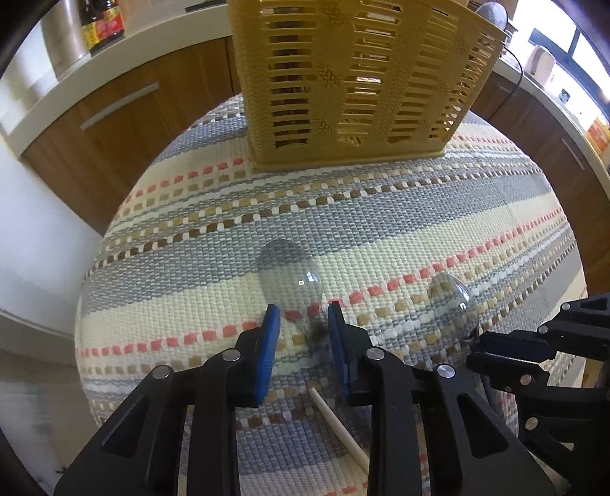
measured depth of the striped woven mat @ (381, 214): 16cm
measured depth of the surface at (482, 293): 14cm
measured depth of the yellow slotted basket @ (362, 76): 10cm
measured depth of the surface at (244, 198): 16cm
measured depth of the surface at (365, 358): 8cm
measured depth of the surface at (251, 434): 10cm
the surface at (145, 87) z-depth: 21cm
the surface at (247, 235) distance from viewpoint: 15cm
